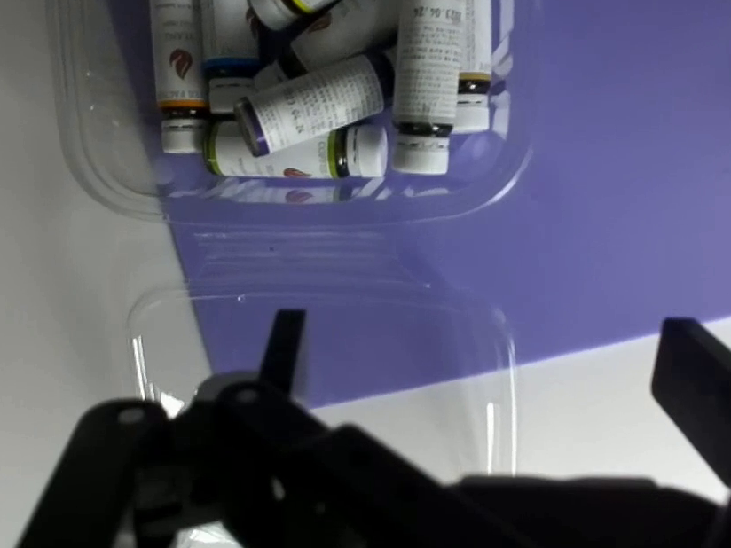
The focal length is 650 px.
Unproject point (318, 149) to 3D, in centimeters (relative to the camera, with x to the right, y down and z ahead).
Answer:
(-2.0, -5.3, 27.5)

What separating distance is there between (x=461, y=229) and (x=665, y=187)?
8.6 centimetres

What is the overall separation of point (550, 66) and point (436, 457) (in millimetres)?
185

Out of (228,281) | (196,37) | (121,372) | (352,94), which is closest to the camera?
(352,94)

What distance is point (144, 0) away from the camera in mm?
307

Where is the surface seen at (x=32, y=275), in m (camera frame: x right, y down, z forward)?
(-0.179, 0.001, 0.349)

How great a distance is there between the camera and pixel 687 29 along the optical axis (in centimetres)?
25.9

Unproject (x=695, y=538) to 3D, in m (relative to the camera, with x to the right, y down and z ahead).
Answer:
(0.043, 0.035, 0.087)

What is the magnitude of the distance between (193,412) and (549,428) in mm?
217

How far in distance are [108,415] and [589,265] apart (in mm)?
225

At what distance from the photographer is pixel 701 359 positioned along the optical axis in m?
0.140

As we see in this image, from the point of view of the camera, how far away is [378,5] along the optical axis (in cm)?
25.4

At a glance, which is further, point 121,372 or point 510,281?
point 121,372

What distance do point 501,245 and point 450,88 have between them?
78 mm

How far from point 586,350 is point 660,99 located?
0.361 ft

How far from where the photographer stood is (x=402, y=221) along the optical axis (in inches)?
11.67

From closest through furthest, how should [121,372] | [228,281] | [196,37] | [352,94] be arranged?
[352,94] → [196,37] → [228,281] → [121,372]

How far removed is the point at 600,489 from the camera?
0.096m

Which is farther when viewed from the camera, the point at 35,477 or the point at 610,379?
the point at 35,477

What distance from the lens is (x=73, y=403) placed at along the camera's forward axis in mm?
356

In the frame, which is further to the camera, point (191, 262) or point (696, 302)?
point (191, 262)

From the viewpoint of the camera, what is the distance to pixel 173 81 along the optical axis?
28.5 cm

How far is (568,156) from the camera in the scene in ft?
0.906
